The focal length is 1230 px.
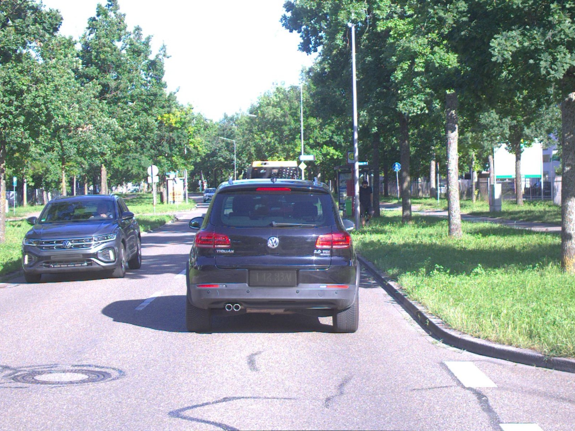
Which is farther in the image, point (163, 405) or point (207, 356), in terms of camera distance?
point (207, 356)

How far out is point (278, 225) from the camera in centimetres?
1205

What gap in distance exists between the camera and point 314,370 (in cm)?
1064

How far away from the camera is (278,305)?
12133 millimetres

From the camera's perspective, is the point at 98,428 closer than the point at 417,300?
Yes

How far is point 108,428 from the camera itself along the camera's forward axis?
814cm

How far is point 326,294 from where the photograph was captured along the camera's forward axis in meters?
12.1

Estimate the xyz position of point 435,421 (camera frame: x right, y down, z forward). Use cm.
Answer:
(99, 137, 824)

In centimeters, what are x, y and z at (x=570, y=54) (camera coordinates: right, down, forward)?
(376, -213, 1627)

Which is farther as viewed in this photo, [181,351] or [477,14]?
[477,14]

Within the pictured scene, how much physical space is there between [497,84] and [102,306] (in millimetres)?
7874

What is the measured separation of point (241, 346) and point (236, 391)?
8.94ft

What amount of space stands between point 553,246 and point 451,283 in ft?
33.2

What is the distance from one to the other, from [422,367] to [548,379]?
119 cm

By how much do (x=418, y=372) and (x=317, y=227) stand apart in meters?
2.18

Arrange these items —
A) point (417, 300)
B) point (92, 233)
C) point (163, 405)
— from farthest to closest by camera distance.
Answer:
point (92, 233) → point (417, 300) → point (163, 405)

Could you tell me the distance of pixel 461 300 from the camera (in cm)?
1517

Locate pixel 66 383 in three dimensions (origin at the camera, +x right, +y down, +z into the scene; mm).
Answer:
(-1784, 1345, 9977)

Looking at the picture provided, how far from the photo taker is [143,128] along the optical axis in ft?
196

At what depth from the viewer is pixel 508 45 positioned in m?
15.6

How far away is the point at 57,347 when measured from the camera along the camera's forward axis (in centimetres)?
1223

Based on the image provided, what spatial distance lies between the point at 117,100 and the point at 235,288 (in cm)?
4667

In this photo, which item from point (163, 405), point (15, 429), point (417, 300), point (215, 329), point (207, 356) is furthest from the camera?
point (417, 300)
